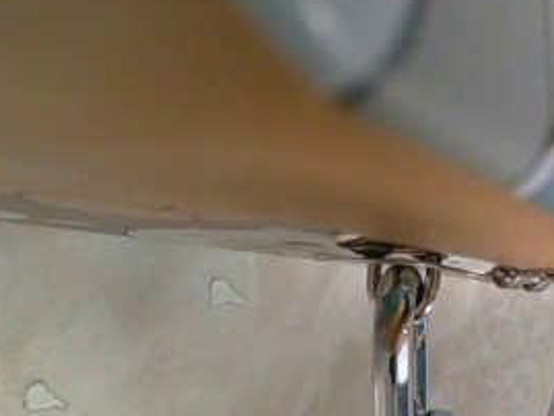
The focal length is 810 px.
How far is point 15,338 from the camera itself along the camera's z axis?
0.155 metres

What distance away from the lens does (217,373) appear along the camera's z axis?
211 mm

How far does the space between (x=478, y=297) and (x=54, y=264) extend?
0.253 metres

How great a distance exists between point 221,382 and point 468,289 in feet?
0.562

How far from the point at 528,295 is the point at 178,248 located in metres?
0.305

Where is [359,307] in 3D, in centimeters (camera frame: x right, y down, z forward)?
(2.8, 3.3, 26.8)

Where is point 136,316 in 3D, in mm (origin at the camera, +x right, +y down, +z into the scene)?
(-29, 23, 180)

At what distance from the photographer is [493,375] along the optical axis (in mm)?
428

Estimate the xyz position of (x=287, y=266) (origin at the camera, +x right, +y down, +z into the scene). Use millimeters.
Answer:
(3, 16, 223)

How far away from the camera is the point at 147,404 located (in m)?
0.192

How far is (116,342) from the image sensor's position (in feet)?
0.580

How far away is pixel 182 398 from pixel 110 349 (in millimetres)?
33

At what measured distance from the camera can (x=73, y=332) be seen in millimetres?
166

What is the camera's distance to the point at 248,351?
220 millimetres

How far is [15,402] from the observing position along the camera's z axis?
160mm

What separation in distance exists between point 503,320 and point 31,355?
30.3 cm

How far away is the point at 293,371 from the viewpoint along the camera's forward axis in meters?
0.244
